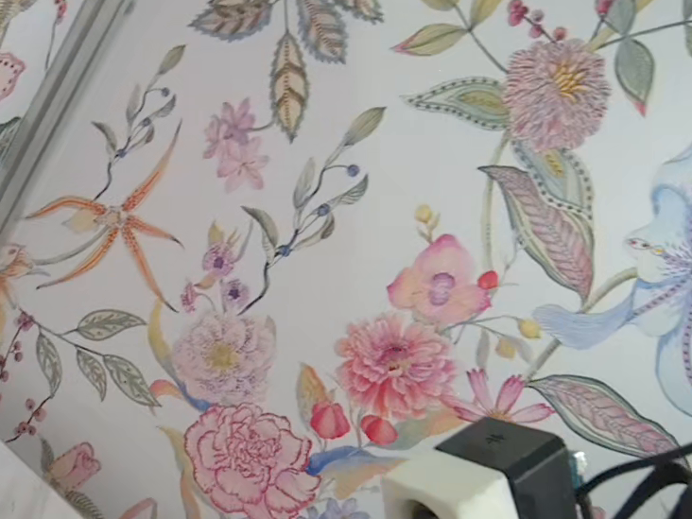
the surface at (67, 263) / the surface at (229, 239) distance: 0.207 m
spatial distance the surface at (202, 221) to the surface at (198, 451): 0.251 m
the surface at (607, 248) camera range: 0.692 m
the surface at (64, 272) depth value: 0.732 m
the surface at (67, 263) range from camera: 0.732 m
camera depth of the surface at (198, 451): 0.709 m
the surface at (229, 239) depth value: 0.718 m
